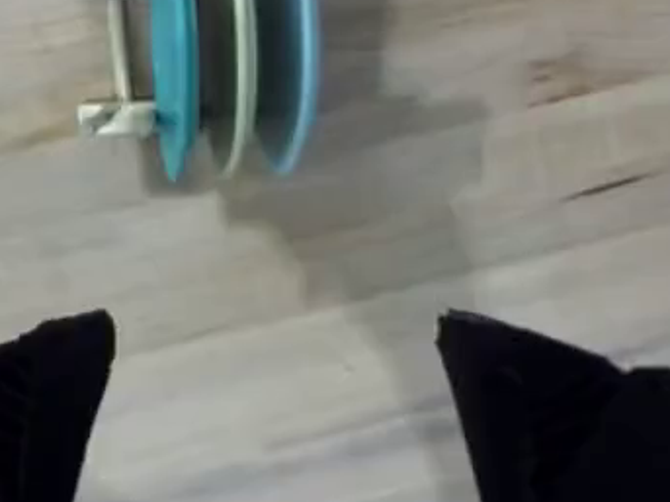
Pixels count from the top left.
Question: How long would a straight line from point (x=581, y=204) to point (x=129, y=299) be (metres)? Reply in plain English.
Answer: I get 0.277 metres.

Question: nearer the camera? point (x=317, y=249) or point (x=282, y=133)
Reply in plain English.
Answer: The nearer one is point (x=282, y=133).

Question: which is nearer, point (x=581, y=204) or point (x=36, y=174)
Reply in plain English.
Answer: I'd say point (x=36, y=174).

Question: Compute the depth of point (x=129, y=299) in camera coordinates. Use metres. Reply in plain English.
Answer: I'd estimate 0.418 metres.

